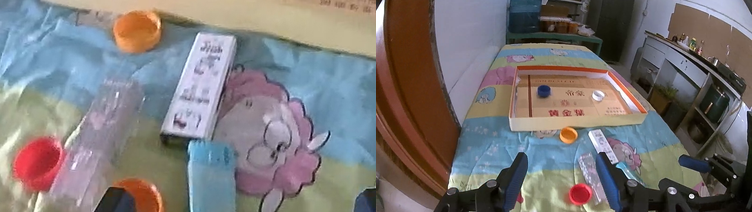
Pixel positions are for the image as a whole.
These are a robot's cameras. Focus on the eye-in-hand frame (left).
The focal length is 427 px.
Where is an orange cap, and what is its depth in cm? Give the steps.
Pixel: (138, 31)
Opposite edges: (112, 32), (162, 32)
Span in the image = 162 - 112 = 50 px
True span ≈ 3.3 cm
Distance = focal length × true span / span in the image = 427 × 3.3 / 50 = 28.2 cm
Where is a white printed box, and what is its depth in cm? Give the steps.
Pixel: (201, 81)
Opposite edges: (178, 81), (222, 94)
Span in the image = √((222 - 178)² + (94 - 81)²) = 46 px
True span ≈ 2.5 cm
Distance = focal length × true span / span in the image = 427 × 2.5 / 46 = 23.2 cm
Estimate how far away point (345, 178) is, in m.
0.20
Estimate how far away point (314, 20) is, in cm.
24.8
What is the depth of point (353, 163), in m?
0.21
